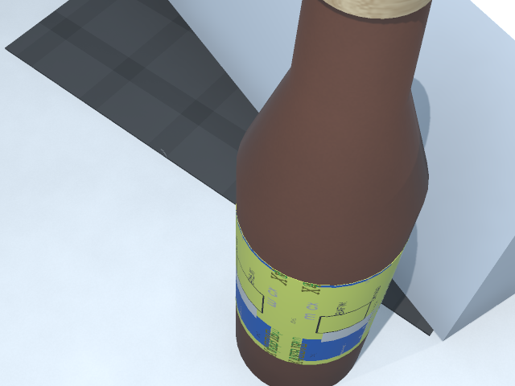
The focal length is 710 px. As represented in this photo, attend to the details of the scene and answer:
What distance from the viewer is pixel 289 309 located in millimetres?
246

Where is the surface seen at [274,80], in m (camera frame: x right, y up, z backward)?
(0.009, 0.058, -0.367)

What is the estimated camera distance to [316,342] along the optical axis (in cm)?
26.7

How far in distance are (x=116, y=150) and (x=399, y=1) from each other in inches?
10.57

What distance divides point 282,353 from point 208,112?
0.169 metres

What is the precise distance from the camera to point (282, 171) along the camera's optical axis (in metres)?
0.197

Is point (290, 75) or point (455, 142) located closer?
point (290, 75)

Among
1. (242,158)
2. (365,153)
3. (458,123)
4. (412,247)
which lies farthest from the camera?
(412,247)

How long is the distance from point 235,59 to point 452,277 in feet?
0.582

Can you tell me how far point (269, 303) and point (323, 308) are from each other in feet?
0.068

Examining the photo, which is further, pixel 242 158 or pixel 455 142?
pixel 455 142

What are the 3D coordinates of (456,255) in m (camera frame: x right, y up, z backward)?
(0.081, -0.025, -0.289)

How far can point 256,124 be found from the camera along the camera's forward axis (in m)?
0.210

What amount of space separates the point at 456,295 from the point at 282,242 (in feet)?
0.412

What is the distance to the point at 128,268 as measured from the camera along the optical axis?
353 mm

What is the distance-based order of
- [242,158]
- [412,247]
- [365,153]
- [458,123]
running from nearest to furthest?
[365,153] → [242,158] → [458,123] → [412,247]

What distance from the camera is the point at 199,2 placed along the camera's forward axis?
0.410 metres

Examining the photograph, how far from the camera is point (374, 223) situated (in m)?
0.201

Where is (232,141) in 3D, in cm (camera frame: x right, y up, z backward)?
(-1.4, 2.9, -39.6)

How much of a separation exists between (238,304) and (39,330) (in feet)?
0.350

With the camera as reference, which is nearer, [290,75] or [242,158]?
[290,75]

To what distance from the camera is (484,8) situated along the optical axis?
8.40 inches

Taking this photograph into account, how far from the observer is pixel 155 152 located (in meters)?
0.392
